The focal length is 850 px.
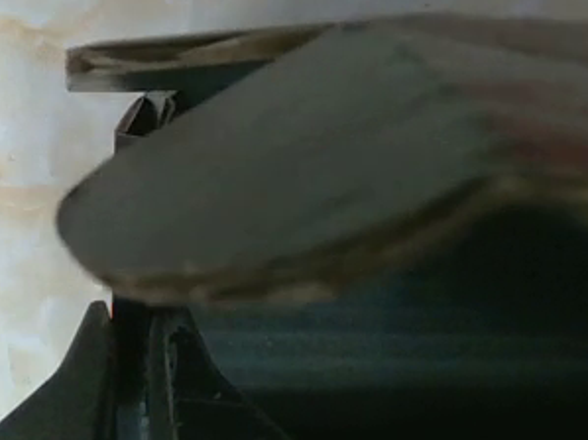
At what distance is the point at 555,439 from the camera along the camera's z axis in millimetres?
175

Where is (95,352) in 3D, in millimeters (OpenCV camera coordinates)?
(-27, 18, 114)

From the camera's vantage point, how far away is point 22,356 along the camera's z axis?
0.184 meters

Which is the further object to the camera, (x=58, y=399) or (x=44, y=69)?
(x=44, y=69)

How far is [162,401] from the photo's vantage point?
0.322 ft

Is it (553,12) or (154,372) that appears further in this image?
(553,12)

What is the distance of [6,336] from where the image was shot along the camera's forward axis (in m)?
0.182

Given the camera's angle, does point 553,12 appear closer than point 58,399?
No

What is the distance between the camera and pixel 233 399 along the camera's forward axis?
101mm

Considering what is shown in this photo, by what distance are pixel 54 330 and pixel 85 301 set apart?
0.034 feet

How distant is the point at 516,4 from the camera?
169 millimetres

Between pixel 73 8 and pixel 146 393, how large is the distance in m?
0.087

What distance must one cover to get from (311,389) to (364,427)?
1.3 centimetres

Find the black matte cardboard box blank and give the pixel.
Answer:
[394, 158]

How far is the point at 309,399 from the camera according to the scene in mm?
170

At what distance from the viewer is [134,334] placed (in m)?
0.126

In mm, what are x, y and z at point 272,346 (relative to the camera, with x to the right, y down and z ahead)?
(-5, 24, 166)

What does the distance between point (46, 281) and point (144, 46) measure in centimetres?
5.7
